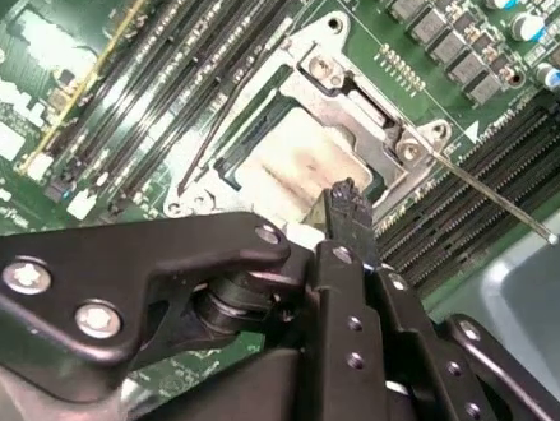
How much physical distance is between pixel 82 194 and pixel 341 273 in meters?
0.119

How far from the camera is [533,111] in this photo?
18.5 centimetres

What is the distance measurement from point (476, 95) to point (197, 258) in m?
0.131

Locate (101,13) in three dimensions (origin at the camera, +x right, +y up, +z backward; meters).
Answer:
(-0.061, 0.067, -0.179)

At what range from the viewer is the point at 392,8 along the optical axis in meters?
0.170

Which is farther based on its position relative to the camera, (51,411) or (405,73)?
(405,73)

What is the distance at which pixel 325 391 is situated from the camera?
0.072m

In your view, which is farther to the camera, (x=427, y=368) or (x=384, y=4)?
(x=384, y=4)

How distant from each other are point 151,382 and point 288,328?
6.77 inches

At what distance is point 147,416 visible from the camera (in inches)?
2.58

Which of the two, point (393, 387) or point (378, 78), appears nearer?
point (393, 387)

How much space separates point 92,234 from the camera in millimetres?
86

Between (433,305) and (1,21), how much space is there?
0.669 feet

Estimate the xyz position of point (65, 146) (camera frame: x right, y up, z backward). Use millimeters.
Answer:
(-80, 24, -192)

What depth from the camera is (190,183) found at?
7.94 inches

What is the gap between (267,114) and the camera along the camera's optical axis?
190 mm

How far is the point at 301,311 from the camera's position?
10.4 centimetres

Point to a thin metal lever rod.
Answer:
(493, 193)
